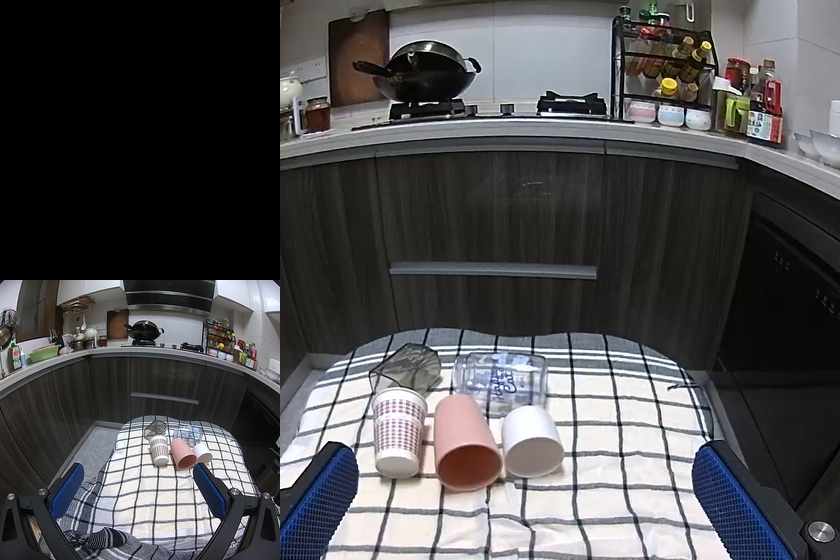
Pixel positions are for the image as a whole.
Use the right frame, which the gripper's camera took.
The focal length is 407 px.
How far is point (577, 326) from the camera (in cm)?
117.8
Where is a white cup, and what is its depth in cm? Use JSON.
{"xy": [532, 441], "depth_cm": 42.3}
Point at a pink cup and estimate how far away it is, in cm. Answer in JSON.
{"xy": [467, 443], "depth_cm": 40.2}
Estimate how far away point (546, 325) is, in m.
1.182
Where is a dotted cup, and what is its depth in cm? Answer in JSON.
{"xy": [399, 433], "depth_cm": 43.5}
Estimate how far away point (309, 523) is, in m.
0.078
